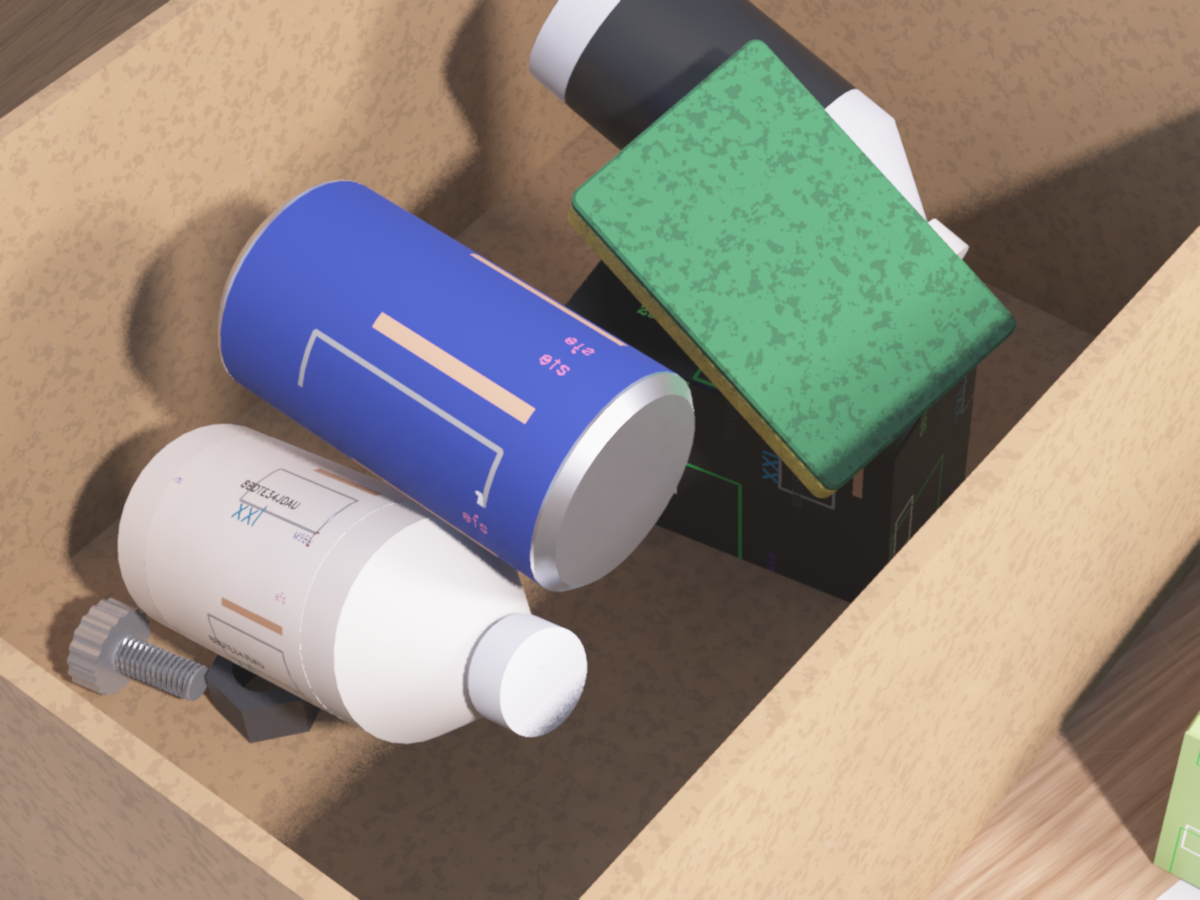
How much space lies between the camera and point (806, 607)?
0.760m

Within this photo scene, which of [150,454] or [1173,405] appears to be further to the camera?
[150,454]

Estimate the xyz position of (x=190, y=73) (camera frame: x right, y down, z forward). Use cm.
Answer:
(-12.4, -11.4, 72.3)

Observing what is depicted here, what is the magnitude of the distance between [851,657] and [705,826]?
0.180ft

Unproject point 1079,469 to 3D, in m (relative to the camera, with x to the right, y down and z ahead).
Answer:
(0.124, 0.005, 0.618)

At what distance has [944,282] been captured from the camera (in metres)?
0.675

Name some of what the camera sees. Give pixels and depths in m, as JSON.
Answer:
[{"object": "bolt", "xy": [128, 654], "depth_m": 0.735}, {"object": "sponge", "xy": [789, 268], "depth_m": 0.673}]

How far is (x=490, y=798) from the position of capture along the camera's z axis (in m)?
0.717

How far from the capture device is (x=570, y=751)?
2.384 feet

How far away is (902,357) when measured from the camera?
0.671 m

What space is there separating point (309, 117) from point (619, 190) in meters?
0.151

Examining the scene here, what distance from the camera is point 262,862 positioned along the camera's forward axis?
0.510m

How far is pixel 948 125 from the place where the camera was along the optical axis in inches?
32.13

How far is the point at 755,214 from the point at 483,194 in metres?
0.228

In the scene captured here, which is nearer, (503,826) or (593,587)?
(503,826)

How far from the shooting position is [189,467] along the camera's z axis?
0.703m

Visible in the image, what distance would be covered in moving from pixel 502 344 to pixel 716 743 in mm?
173

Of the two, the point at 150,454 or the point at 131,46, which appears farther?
the point at 150,454
